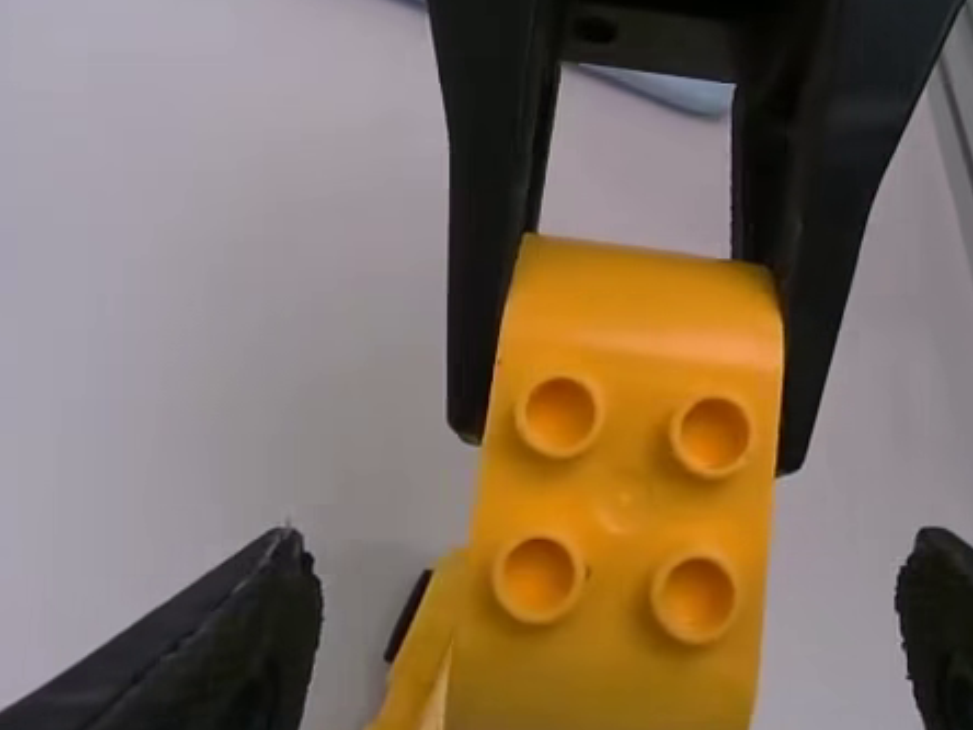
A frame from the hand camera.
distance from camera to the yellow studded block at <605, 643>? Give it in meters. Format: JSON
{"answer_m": 0.085}
